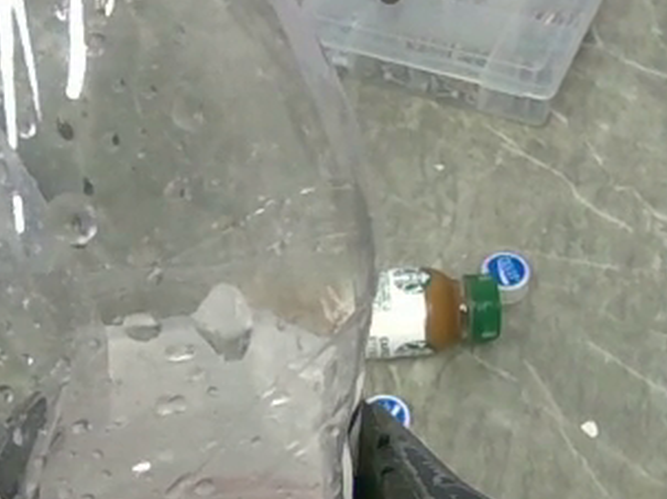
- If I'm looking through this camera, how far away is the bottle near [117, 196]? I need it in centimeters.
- Roughly 8 cm.
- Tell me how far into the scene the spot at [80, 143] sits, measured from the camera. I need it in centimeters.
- I'd say 8 cm.
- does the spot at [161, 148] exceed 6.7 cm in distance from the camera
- yes
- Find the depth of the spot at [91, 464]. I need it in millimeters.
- That's 86 mm.
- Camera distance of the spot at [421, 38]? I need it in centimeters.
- 71 cm from the camera.
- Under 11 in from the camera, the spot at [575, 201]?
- no
